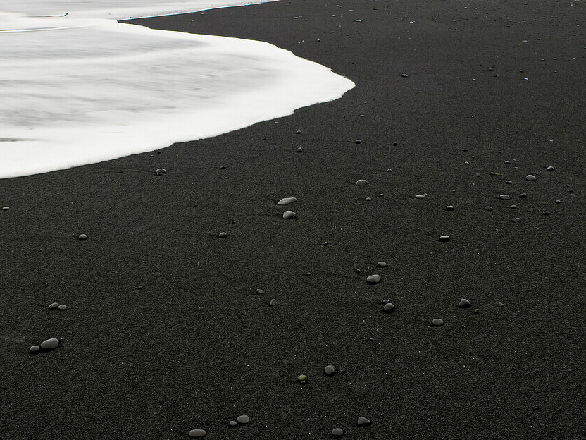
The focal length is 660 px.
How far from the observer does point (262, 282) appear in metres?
3.07

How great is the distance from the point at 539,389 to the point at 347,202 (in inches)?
72.7

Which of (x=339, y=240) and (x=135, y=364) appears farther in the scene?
(x=339, y=240)

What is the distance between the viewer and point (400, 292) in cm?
299

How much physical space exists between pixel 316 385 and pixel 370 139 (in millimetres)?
3123

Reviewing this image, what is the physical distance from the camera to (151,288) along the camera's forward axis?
2.99 metres

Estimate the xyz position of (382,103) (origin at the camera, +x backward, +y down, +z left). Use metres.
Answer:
(-6.28, -1.09, -0.84)

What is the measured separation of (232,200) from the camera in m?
4.01

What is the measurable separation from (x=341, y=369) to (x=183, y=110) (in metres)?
4.29

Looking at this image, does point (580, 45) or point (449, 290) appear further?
point (580, 45)

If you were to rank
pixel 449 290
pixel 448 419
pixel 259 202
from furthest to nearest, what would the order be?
pixel 259 202
pixel 449 290
pixel 448 419

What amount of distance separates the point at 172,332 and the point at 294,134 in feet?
9.76

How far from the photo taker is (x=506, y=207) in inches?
156

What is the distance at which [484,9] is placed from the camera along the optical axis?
512 inches

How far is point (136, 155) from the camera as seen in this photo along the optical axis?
15.9 ft

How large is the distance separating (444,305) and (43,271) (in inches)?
73.1

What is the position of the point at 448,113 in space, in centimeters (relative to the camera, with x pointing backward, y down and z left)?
(-594, -94, -137)

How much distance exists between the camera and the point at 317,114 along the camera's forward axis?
19.5 feet

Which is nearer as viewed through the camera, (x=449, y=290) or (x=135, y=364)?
(x=135, y=364)

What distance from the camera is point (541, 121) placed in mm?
5698

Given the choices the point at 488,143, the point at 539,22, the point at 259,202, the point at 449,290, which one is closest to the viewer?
the point at 449,290

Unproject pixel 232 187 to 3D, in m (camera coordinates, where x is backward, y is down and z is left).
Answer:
(-4.22, -0.20, 0.39)

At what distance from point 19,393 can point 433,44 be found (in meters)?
8.16
